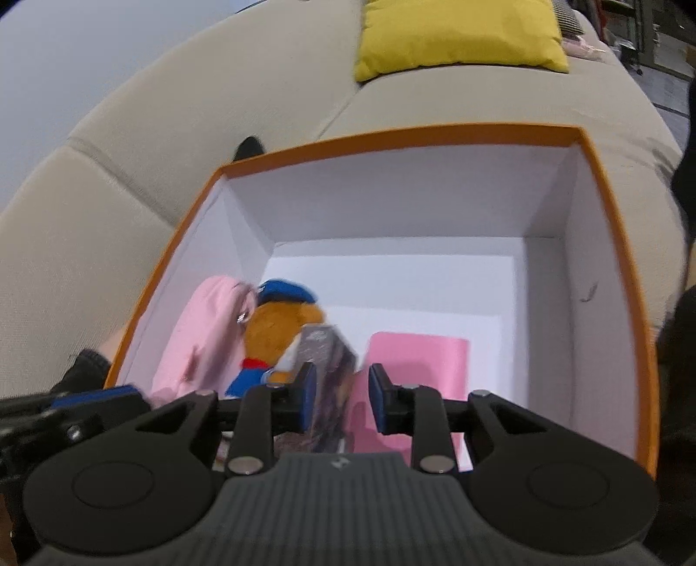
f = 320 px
Distance to the surface at [285, 235] exceeds distance to the surface at [469, 529] by how much?
A) 0.744 metres
B) 0.279 metres
C) 0.455 metres
D) 1.214 metres
Answer:
B)
Distance to the surface at [139, 125] exceeds distance to the surface at [302, 291] by how much?
A) 0.038 metres
B) 0.152 metres
C) 0.306 metres
D) 0.076 metres
Answer:
D)
Distance to the surface at [343, 293] exceeds distance to the surface at [316, 502] by how much?
A) 0.151 metres
B) 0.553 metres
C) 0.359 metres
D) 0.233 metres
Answer:
D)
How far into the scene is the surface at [300, 271], counting from the camera?
A) 0.310 metres
B) 0.209 metres
C) 0.459 metres
Answer:
A)
